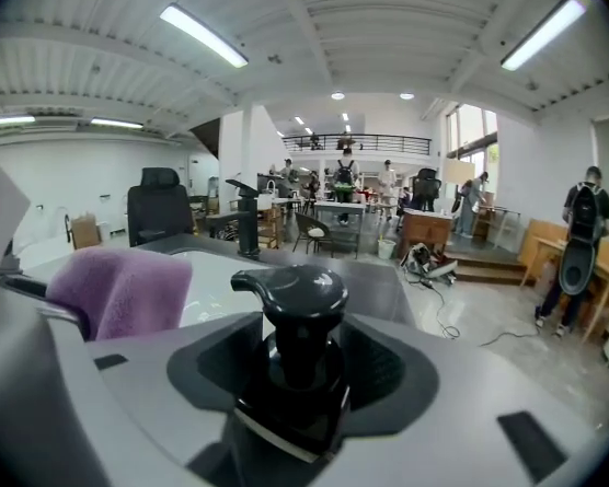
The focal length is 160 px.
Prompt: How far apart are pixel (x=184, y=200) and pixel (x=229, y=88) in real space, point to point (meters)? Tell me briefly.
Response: Straight line: 2.70 m.

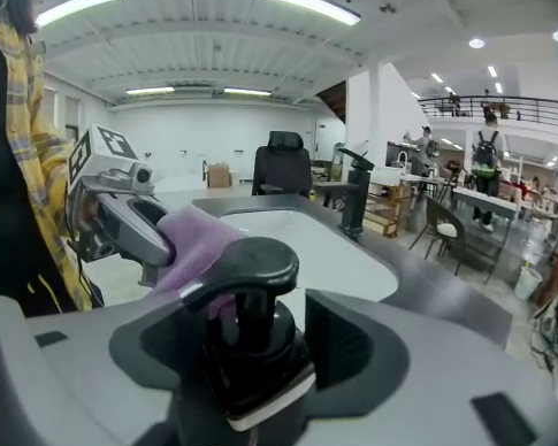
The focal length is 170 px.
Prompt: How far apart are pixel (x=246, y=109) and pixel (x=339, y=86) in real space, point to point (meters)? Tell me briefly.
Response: Straight line: 2.91 m.

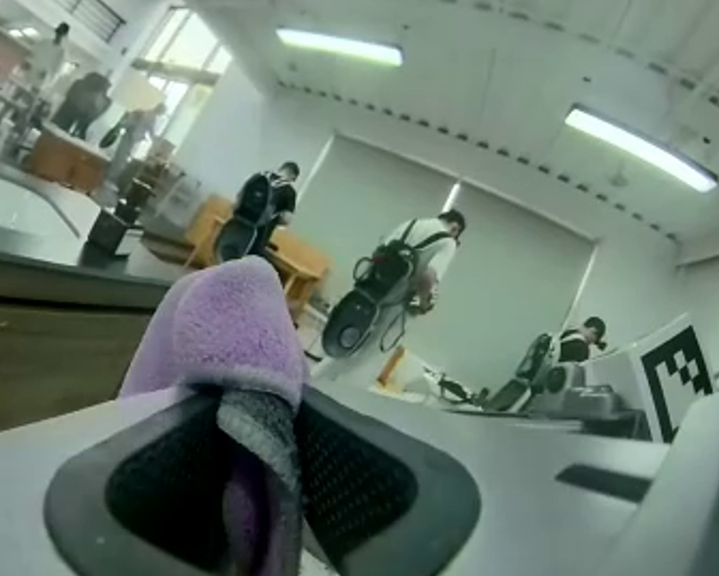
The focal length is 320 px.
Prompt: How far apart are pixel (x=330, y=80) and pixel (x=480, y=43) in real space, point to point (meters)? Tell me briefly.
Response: Straight line: 2.16 m.

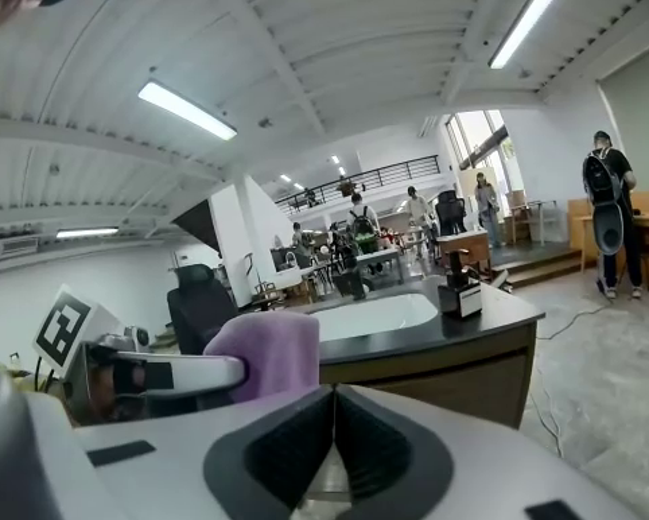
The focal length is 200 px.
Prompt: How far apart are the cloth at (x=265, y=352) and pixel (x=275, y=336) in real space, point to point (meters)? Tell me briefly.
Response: Straight line: 0.02 m.

